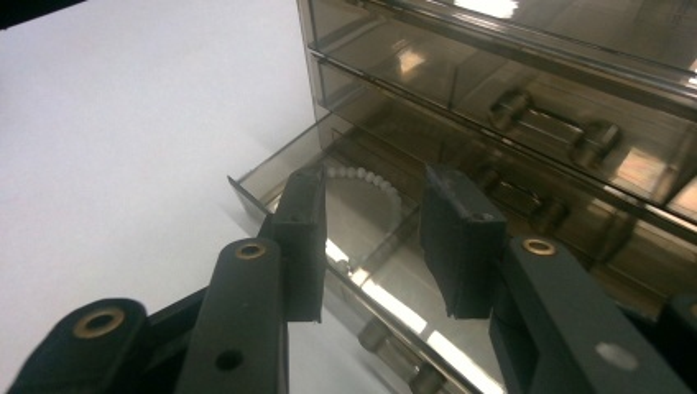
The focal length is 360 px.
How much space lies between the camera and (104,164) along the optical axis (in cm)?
23.2

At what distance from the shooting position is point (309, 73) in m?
0.184

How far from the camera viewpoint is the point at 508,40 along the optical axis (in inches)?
4.12

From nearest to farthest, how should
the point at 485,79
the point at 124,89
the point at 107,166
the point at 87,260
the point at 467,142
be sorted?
the point at 485,79 → the point at 467,142 → the point at 87,260 → the point at 107,166 → the point at 124,89

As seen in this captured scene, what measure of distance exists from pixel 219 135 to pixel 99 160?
0.079 metres

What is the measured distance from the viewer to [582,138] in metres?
0.098

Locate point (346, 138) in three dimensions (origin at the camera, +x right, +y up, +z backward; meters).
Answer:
(-0.001, 0.033, -0.199)

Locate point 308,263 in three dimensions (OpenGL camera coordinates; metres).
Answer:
(-0.008, -0.014, -0.077)

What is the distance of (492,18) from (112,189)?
8.80 inches

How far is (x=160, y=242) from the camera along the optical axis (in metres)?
0.192

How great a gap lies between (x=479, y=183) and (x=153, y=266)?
0.162m

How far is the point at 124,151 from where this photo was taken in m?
0.240

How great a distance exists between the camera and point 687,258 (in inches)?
4.15

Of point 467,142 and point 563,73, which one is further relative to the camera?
point 467,142

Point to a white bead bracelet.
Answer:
(362,183)

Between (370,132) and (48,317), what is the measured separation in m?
0.179

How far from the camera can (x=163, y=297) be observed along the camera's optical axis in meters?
0.171

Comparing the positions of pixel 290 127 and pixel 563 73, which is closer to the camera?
pixel 563 73

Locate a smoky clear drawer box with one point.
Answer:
[528, 91]
